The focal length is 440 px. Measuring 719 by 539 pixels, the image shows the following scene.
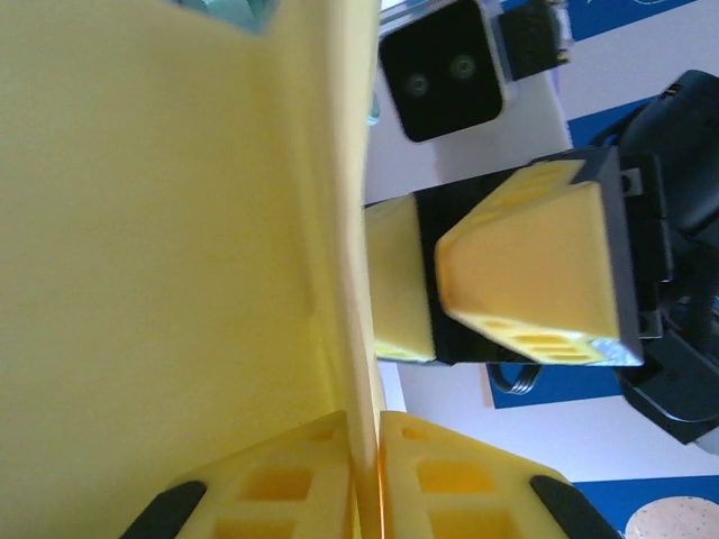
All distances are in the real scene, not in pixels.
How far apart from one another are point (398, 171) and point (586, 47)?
32.9 centimetres

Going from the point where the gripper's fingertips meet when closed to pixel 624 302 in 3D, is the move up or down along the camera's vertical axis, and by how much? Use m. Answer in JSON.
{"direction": "up", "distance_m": 0.027}

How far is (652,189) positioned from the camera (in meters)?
0.139

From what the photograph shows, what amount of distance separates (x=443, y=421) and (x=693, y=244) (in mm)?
583

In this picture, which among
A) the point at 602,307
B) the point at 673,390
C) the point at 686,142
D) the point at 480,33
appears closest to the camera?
the point at 602,307

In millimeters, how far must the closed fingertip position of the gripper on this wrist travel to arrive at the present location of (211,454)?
58

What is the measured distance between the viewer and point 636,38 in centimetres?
62.5

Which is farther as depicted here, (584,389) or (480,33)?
(584,389)

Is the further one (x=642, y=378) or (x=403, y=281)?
(x=642, y=378)

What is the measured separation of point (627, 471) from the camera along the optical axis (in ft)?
2.123

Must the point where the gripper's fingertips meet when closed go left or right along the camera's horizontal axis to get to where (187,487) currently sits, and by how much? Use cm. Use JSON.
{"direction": "left", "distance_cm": 2.6}

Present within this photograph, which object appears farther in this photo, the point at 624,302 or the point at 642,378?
the point at 642,378

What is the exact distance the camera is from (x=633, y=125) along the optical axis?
0.198 metres

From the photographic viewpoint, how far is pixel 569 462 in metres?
0.670

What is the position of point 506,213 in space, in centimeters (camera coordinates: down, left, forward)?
(-1.1, -3.0, 9.1)

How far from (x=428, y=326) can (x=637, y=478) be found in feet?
2.164

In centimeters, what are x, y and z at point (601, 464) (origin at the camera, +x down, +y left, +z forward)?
(29.4, -36.3, 65.7)

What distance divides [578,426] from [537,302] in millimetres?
686

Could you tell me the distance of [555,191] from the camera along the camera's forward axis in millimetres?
93

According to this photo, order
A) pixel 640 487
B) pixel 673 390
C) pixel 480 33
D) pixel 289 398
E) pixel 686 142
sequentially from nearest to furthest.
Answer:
pixel 289 398
pixel 480 33
pixel 686 142
pixel 673 390
pixel 640 487

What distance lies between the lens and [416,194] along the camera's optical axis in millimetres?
155

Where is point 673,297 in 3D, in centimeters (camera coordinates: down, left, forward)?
(1.3, -14.8, 20.6)

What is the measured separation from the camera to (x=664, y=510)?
583mm

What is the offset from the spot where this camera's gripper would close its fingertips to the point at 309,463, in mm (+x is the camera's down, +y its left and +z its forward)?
(-4, 10, -24)

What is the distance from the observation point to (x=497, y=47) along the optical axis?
0.148 meters

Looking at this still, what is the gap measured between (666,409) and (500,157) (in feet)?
0.498

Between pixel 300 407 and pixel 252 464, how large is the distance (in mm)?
56
